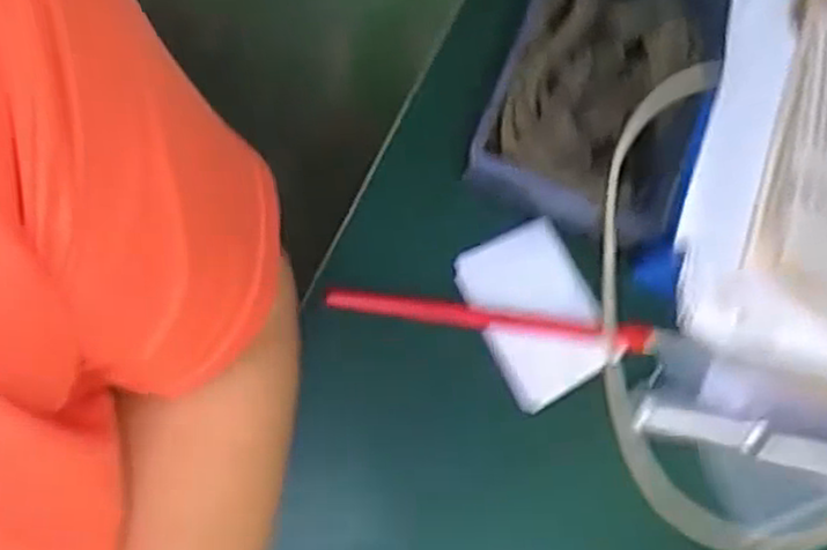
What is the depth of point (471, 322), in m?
0.408
